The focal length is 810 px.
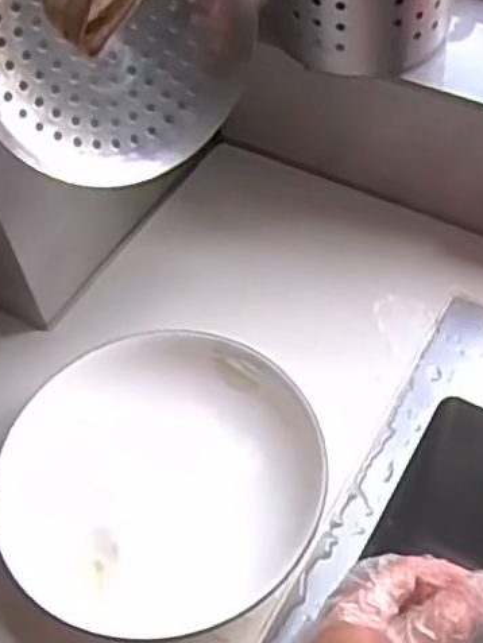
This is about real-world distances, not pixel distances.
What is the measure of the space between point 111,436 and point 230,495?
0.258ft

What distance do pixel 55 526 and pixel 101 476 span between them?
39 millimetres

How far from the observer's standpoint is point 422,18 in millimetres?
497

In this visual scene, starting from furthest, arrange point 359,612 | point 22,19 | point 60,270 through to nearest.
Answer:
point 60,270
point 22,19
point 359,612

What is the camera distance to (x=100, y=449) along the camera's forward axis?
0.480m

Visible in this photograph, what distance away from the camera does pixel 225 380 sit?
49.8cm

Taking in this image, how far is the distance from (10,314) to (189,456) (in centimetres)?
16.6

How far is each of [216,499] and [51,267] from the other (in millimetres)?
187

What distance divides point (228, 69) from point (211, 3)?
37 millimetres

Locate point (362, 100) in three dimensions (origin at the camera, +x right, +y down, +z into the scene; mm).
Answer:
(81, -148, 542)

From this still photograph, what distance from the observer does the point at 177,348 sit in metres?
0.499

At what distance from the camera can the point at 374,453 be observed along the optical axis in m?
0.492

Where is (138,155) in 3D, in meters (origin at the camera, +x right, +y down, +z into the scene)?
(-0.059, -0.094, 0.463)

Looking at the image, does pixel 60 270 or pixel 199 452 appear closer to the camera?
pixel 199 452

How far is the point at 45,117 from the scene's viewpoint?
0.429 m

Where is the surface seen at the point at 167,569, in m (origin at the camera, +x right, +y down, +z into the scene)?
(-0.041, 0.138, 0.454)

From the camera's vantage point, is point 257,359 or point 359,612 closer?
point 359,612

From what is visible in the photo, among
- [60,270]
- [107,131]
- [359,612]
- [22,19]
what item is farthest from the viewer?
[60,270]

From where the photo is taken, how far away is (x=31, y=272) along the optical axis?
521 mm

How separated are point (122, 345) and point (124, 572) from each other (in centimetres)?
13.1

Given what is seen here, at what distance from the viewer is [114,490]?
47.4cm

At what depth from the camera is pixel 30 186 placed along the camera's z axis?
487 mm

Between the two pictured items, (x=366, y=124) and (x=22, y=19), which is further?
(x=366, y=124)
